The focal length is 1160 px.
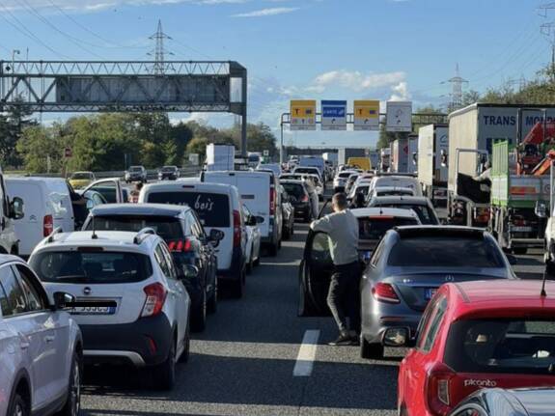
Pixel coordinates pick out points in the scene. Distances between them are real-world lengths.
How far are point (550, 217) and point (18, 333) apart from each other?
1743cm

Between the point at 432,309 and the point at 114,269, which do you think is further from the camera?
the point at 114,269

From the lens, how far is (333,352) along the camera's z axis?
1302 centimetres

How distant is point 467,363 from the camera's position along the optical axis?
6.80m

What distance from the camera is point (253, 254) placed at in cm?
2320

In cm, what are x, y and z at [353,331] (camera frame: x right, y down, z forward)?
(88, 143, 1341)

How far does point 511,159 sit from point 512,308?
22.2 metres

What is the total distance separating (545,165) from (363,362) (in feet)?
53.1

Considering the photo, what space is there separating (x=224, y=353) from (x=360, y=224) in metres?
4.08

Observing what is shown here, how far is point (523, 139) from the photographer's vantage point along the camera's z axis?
33278 millimetres

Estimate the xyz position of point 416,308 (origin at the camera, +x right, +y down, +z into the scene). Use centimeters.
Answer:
(138, 100, 1156)

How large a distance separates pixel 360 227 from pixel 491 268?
4.73 meters

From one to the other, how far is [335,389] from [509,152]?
18649 mm

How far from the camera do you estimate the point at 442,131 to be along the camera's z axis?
165 feet

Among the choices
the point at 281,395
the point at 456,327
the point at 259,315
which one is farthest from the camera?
the point at 259,315

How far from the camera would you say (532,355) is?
6.87 meters

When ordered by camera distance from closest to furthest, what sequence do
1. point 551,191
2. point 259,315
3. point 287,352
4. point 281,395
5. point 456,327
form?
point 456,327 → point 281,395 → point 287,352 → point 259,315 → point 551,191

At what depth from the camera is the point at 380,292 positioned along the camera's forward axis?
11.8 metres

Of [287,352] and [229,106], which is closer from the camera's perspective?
[287,352]

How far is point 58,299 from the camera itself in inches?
352

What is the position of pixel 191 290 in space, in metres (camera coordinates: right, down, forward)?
(-1.08, 1.03, 14.57)

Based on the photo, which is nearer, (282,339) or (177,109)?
(282,339)

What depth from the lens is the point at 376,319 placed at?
1171 centimetres
